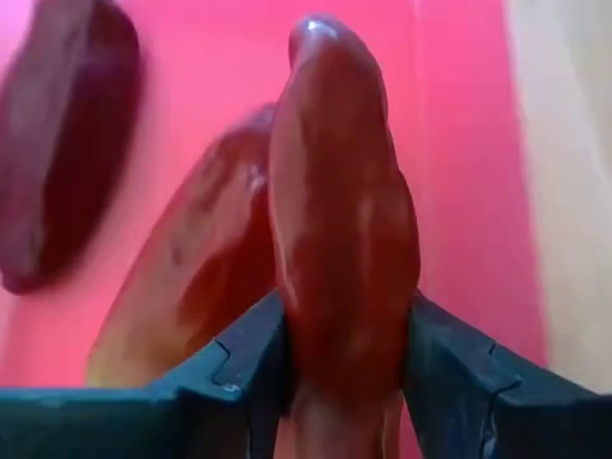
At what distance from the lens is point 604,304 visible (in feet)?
0.49

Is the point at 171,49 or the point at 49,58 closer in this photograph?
the point at 49,58

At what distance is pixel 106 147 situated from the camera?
0.16m

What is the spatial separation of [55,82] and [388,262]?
0.14m

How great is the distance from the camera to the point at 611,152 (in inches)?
6.47

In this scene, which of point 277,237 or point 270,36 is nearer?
point 277,237

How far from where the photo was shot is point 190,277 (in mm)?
128

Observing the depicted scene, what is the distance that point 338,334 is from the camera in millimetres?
83

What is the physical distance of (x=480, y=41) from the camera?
183 mm

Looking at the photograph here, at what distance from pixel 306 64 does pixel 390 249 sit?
0.138 ft

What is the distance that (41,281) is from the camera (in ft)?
0.51

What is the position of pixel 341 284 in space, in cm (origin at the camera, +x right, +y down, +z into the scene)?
(0.7, 1.1, 8.3)

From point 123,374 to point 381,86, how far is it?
0.11m

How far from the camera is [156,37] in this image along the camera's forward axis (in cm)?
19.8

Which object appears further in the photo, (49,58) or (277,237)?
(49,58)

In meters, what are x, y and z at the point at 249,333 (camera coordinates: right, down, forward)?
(-0.010, 0.019, 0.075)

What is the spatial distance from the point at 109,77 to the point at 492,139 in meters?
0.16
